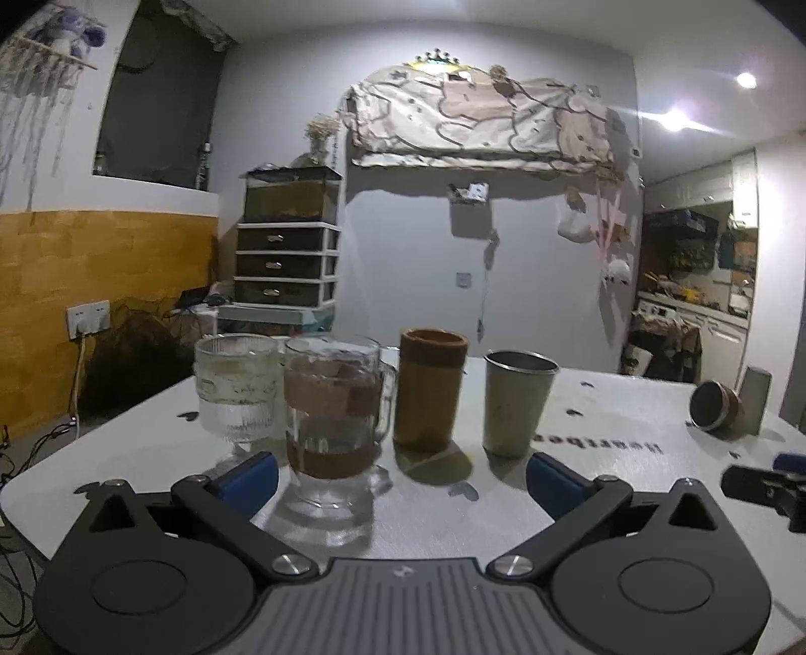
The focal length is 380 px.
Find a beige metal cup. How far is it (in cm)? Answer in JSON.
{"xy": [519, 378], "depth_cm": 34.2}
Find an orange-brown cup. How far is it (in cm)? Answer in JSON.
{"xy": [432, 355], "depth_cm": 35.0}
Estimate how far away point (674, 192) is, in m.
2.185
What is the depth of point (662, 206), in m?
2.410
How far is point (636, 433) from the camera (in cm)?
44.6
